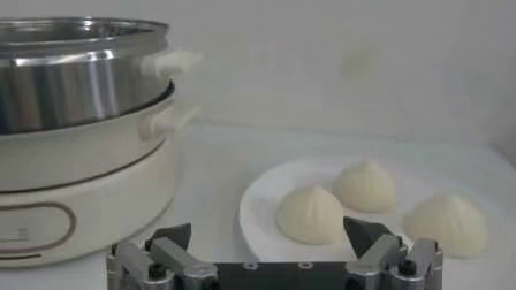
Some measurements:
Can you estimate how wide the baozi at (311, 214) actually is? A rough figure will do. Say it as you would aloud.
Eight centimetres
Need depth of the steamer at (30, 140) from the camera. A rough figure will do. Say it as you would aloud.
Thirty-two centimetres
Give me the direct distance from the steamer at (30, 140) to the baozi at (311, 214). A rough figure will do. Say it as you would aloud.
Twenty-nine centimetres
